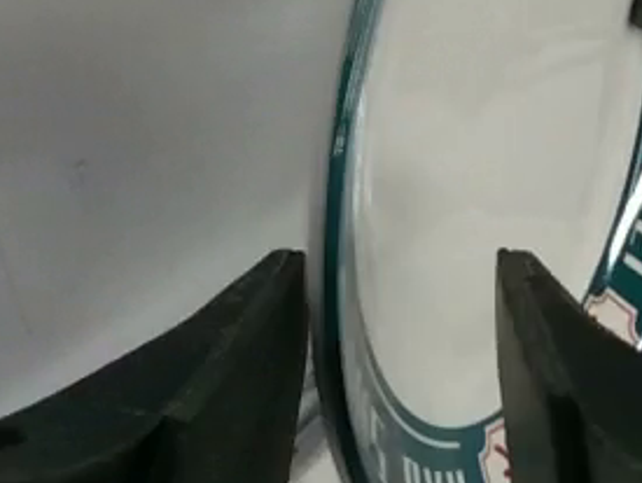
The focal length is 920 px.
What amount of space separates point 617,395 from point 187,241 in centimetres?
26.2

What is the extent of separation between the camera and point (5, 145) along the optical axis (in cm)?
27.8

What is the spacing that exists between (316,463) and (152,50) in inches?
7.26

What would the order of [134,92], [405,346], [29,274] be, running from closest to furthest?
[405,346]
[29,274]
[134,92]

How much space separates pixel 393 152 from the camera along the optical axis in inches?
6.67

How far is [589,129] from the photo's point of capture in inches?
9.45

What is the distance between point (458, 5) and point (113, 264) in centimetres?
17.2

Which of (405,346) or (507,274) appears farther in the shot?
(405,346)

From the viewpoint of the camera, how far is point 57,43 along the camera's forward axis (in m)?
0.29

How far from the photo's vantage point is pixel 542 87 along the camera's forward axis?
0.21 m

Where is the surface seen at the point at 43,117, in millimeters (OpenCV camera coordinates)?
(-84, -38, 287)

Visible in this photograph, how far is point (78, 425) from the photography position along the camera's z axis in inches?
3.17

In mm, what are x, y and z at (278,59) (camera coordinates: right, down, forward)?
(-16, -73, 367)

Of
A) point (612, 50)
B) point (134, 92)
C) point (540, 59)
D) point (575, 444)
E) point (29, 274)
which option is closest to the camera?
point (575, 444)

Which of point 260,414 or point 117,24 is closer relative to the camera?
point 260,414

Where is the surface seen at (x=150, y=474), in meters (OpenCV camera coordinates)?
(-0.012, 0.017, 0.070)

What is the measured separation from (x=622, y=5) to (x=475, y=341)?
10.2cm

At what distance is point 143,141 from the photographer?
317 millimetres

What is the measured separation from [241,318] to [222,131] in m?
0.24

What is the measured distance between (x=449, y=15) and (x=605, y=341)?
0.314 ft

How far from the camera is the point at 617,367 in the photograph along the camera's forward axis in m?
0.09

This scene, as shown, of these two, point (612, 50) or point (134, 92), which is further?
point (134, 92)

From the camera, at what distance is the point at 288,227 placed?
0.38 m
